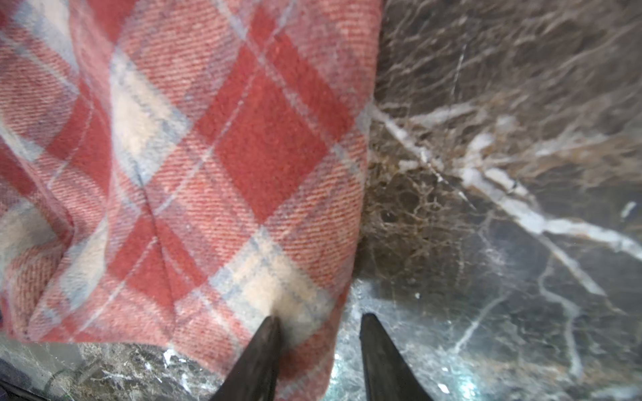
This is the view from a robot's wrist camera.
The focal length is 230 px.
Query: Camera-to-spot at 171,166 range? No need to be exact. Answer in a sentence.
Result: The z-distance from the camera to the spot at 171,166 is 105 mm.
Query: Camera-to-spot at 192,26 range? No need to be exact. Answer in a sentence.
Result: The z-distance from the camera to the spot at 192,26 is 86 mm.
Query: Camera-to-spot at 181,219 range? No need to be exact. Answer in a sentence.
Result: The z-distance from the camera to the spot at 181,219 is 115 mm.
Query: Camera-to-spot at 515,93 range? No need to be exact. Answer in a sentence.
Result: The z-distance from the camera to the spot at 515,93 is 74 mm.
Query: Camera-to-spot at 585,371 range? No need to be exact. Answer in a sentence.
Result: The z-distance from the camera to the spot at 585,371 is 88 mm.
